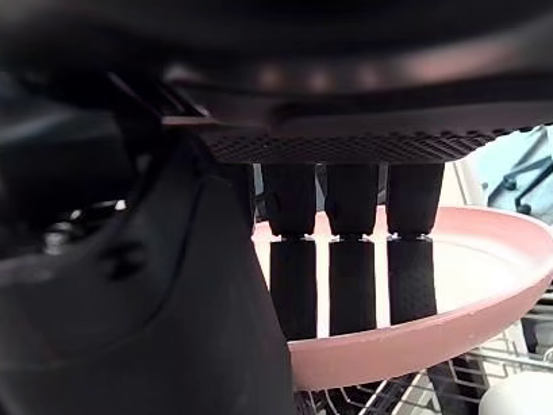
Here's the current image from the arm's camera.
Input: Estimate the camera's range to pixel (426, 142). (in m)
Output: 0.084
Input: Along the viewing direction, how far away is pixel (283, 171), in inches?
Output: 5.0
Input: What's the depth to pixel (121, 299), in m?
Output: 0.049
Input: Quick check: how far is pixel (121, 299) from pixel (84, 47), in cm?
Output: 2.8
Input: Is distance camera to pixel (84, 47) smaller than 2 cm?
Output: No.
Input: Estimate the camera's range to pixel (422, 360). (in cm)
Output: 9.4
